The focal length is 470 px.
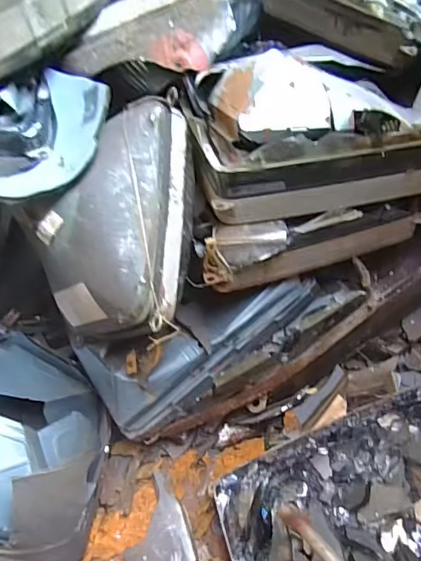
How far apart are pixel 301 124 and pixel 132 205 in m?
0.234

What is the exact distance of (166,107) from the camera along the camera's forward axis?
0.697 metres

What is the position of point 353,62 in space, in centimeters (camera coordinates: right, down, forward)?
(23.0, -32.8, 78.4)

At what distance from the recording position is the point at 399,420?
0.693m

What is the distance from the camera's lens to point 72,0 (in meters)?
0.705

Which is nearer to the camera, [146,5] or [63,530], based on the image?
[63,530]

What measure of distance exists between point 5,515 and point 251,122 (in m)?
0.605

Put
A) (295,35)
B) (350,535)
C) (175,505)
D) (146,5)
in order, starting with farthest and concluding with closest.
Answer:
(295,35) > (146,5) > (175,505) > (350,535)

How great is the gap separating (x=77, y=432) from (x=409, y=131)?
0.638 meters

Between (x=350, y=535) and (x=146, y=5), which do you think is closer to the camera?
(x=350, y=535)

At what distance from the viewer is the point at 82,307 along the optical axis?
27.09 inches

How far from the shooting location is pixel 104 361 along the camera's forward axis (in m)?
0.784

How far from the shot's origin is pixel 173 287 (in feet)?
2.102

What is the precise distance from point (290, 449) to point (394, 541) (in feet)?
0.651

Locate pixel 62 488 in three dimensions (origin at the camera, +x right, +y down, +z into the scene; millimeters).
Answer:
(-203, 289, 636)

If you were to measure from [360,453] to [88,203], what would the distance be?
53.4 centimetres

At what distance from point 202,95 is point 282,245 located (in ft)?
0.807

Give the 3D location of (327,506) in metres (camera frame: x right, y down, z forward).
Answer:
(0.177, 0.344, 0.641)

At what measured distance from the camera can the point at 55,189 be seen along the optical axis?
626 mm

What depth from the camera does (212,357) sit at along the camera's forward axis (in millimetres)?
726

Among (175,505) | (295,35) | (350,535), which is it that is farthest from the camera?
(295,35)

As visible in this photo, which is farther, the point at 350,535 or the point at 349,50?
the point at 349,50

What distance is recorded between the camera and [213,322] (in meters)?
0.741
